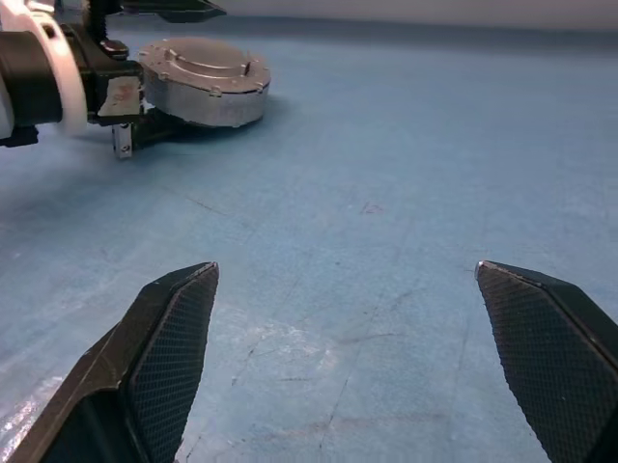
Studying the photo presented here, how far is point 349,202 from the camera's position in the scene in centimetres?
24.0

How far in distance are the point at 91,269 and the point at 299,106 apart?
0.22 m

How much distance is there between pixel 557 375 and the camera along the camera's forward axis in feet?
0.23

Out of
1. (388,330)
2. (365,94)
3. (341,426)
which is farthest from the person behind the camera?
(365,94)

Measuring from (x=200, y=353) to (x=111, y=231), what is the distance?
0.17m

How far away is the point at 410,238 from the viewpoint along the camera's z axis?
0.695ft

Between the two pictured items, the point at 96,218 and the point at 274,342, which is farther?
the point at 96,218

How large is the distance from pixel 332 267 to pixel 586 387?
14.2cm

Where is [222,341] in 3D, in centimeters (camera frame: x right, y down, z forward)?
(-3.6, 4.6, 16.6)

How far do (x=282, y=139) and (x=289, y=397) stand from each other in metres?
0.20

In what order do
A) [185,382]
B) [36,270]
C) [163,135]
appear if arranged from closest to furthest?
[185,382] < [36,270] < [163,135]

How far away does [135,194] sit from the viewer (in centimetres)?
25.3

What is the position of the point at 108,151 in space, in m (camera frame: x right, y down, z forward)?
(-0.150, -0.064, 0.290)

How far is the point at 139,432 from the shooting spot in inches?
2.45

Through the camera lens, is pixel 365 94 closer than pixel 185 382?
No

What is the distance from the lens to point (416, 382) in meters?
0.15

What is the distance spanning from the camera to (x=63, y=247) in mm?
222

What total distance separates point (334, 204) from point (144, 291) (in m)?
0.17

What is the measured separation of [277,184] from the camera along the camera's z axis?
0.841 ft

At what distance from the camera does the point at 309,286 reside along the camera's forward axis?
191mm

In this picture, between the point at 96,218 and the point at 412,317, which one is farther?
the point at 96,218

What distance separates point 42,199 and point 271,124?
0.568 feet

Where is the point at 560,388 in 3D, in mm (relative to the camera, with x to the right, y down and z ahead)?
(47, 28, 69)
